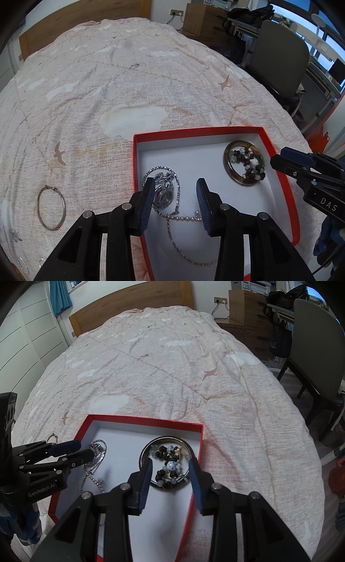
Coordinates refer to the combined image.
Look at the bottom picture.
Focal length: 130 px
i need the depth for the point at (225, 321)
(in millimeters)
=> 990 mm
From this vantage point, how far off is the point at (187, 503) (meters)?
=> 0.140 m
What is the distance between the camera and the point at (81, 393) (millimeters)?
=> 322 mm
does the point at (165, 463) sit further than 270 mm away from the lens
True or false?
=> false
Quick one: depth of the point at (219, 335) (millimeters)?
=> 373 mm
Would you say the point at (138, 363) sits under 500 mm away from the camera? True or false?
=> true
